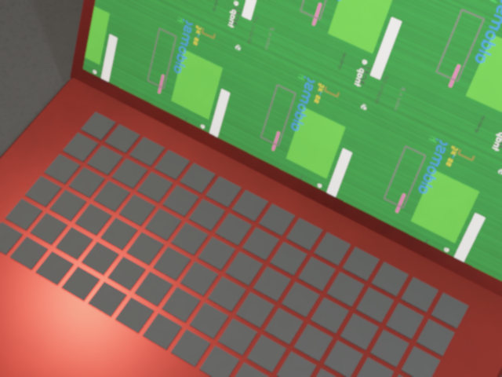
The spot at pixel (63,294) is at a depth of 52.3 cm.
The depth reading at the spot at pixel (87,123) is 58.4 cm.
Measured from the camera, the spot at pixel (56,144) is 57.7 cm away.
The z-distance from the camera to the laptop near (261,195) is 55.7 cm.
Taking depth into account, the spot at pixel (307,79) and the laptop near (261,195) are 7.9 cm apart.
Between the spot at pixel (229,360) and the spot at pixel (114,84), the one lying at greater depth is the spot at pixel (114,84).
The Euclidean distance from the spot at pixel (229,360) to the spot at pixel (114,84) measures 20.0 cm.
